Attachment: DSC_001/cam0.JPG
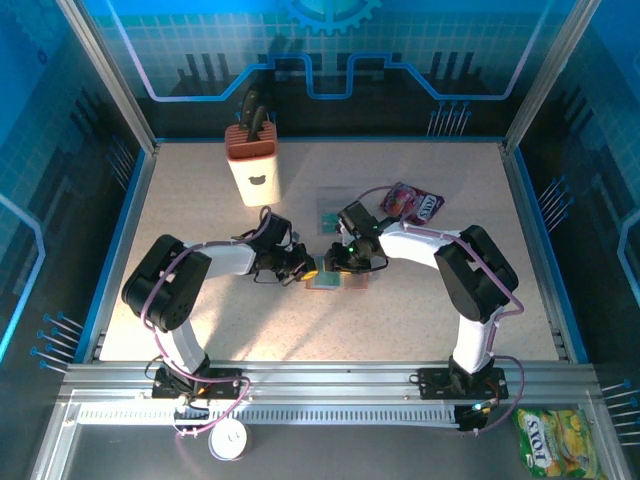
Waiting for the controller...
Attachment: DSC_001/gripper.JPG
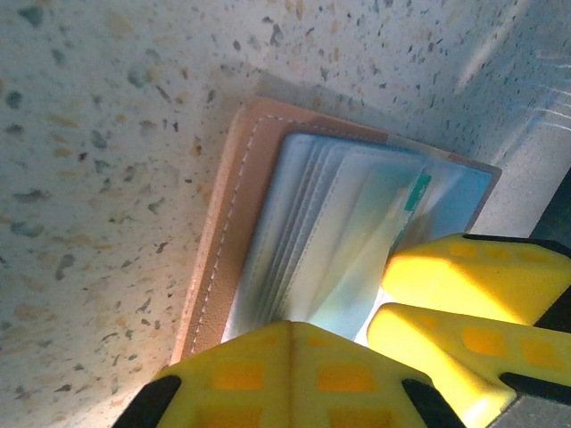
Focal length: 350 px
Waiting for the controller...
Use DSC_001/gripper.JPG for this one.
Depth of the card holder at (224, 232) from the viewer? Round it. 0.07m
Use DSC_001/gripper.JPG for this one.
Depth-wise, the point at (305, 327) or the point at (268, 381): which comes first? the point at (268, 381)
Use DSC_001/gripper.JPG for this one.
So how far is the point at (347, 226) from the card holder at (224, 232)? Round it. 0.04m
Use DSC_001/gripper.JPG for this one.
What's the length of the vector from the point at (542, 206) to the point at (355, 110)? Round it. 0.52m
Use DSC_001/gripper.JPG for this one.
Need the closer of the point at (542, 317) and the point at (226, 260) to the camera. the point at (226, 260)
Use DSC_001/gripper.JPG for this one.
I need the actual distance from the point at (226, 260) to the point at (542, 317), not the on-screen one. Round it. 0.12m
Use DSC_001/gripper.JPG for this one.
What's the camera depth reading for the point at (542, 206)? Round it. 0.49m
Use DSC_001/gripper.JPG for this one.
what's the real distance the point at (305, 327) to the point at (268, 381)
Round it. 0.02m
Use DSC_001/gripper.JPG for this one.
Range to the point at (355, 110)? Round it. 0.09m
